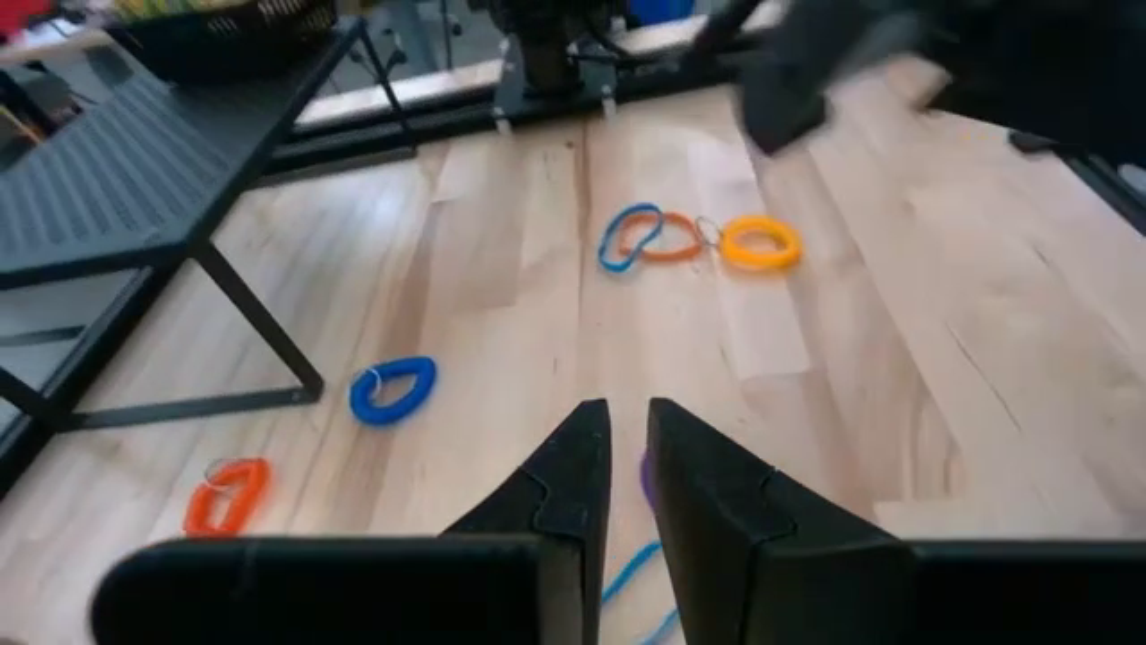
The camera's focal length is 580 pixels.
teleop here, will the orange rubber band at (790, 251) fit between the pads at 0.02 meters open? no
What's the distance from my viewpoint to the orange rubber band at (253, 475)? 0.343 meters
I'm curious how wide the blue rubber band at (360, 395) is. 0.053 meters
